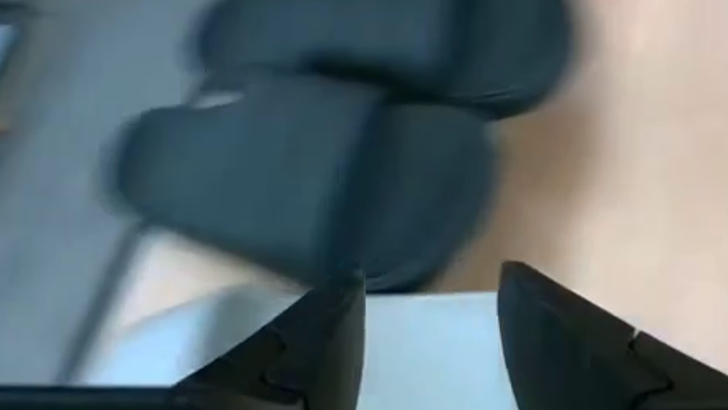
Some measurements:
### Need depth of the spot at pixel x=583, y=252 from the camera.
About 249 millimeters.

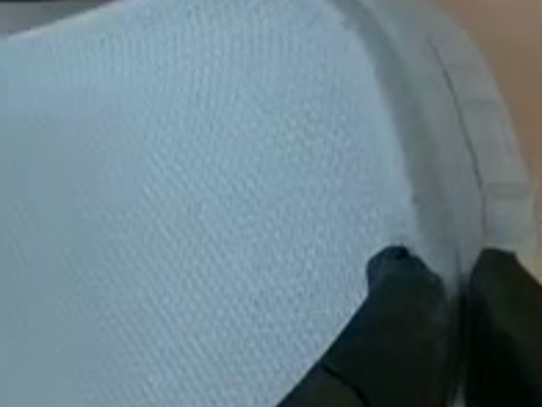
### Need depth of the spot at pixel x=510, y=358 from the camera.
About 78 millimeters.

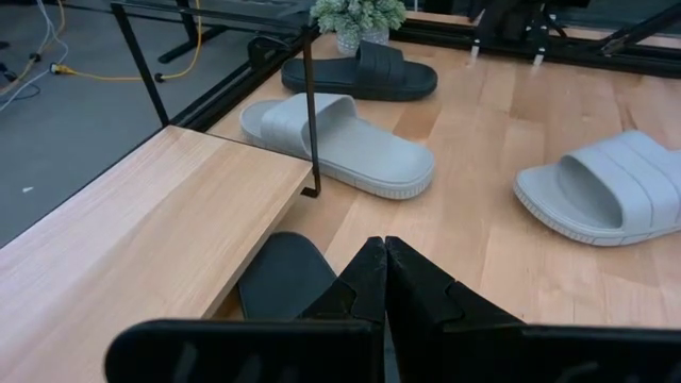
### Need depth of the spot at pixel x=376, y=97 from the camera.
About 522 millimeters.

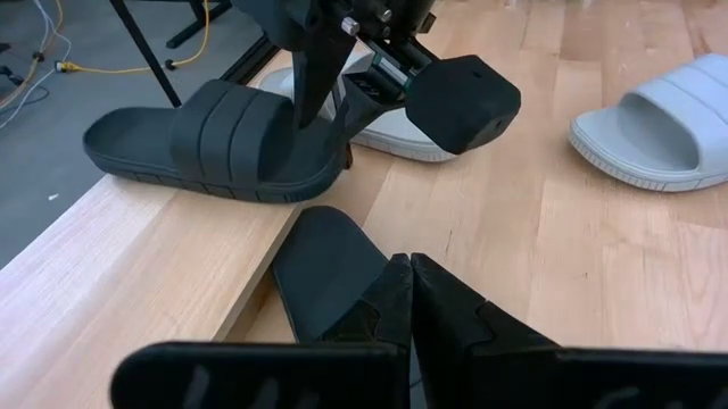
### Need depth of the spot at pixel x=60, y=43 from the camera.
About 3174 millimeters.

